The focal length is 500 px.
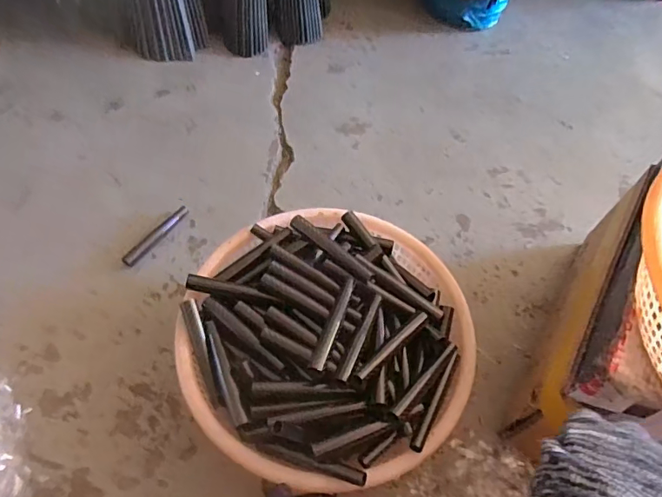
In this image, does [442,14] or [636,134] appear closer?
[636,134]

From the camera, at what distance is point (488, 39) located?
4.154 feet

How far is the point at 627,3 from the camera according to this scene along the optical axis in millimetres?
1443

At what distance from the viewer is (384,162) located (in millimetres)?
1018

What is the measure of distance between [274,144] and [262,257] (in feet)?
1.272

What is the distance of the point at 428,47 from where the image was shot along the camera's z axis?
4.009 feet

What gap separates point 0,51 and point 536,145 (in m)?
1.225

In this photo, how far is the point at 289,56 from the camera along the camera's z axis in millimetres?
1203

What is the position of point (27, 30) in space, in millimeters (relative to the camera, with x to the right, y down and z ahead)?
(-732, -525, 1194)

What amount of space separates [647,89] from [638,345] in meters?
0.985

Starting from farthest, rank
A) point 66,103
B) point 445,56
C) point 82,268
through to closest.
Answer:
point 445,56, point 66,103, point 82,268

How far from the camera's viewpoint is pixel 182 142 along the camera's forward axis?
3.336 ft

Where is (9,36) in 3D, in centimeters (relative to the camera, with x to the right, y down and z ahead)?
(-75.5, -50.0, 116.5)

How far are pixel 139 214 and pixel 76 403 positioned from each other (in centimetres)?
33.9

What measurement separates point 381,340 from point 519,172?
574mm

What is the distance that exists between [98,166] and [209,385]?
540 millimetres

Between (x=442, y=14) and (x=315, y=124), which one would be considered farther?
(x=442, y=14)

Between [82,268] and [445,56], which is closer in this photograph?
[82,268]

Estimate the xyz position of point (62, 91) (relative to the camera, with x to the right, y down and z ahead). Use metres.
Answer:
(-0.583, -0.341, 1.076)

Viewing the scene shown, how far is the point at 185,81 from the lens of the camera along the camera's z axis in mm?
1119

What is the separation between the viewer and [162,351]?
78.7 centimetres

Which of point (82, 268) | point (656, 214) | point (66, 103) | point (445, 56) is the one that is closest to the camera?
point (656, 214)

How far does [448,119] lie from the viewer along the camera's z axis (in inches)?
43.19
